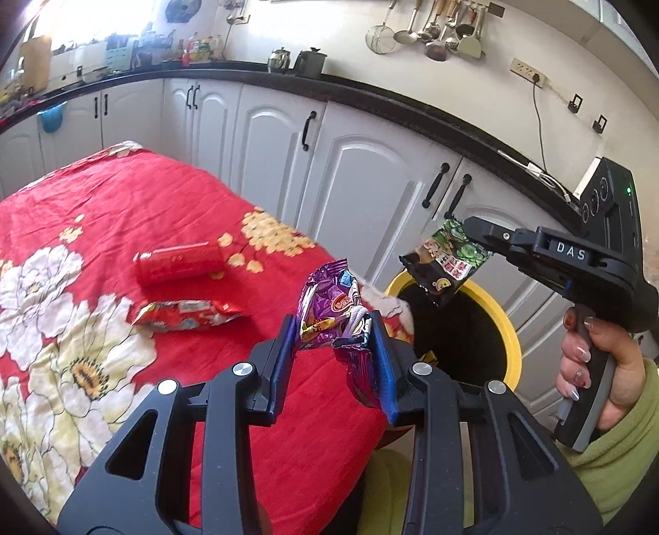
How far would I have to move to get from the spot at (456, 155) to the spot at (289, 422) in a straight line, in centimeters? 59 centimeters
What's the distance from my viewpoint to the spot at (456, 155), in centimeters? 49 centimeters
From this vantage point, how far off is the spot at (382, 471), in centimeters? 19 centimeters
